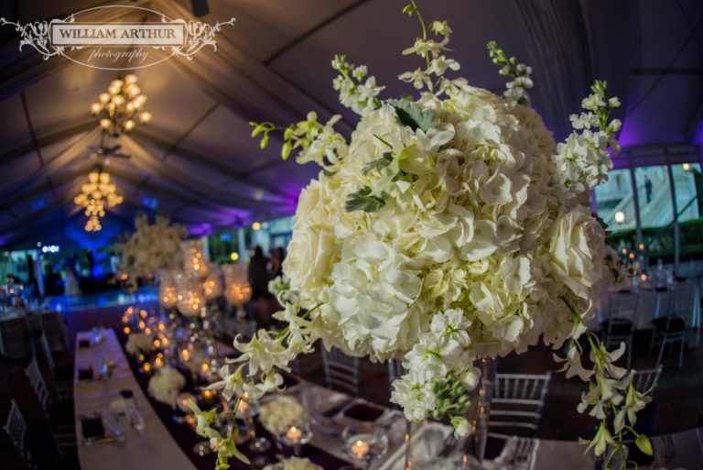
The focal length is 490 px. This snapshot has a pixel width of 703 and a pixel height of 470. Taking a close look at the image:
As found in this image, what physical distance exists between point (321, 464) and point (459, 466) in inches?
39.1

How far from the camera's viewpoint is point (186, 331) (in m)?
4.07

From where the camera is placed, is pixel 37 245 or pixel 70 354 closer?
pixel 37 245

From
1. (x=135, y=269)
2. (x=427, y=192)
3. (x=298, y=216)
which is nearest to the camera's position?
(x=427, y=192)

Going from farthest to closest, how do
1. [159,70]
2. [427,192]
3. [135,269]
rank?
1. [135,269]
2. [159,70]
3. [427,192]

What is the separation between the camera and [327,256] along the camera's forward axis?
32.5 inches

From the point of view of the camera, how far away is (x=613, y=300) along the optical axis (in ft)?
8.57

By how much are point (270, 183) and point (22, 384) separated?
1.87m

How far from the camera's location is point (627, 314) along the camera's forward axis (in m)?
2.27

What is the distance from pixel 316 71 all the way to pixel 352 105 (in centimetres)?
157

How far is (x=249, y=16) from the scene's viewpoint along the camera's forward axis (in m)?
1.92

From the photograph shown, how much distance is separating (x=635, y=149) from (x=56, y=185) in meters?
2.35

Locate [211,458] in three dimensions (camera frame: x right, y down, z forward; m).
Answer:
(-0.56, 0.90, 1.95)

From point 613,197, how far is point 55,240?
7.65ft

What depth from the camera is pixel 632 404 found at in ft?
2.34

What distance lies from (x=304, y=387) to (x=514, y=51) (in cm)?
203

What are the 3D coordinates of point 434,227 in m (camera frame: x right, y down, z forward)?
(0.12, -0.01, 0.72)

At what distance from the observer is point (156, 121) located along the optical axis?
2246 millimetres

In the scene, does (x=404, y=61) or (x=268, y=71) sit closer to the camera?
(x=404, y=61)

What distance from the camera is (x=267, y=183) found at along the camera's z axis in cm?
331

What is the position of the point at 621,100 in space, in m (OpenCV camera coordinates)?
(0.95, -0.48, 1.71)

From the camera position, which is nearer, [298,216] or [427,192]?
[427,192]

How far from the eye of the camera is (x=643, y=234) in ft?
5.88
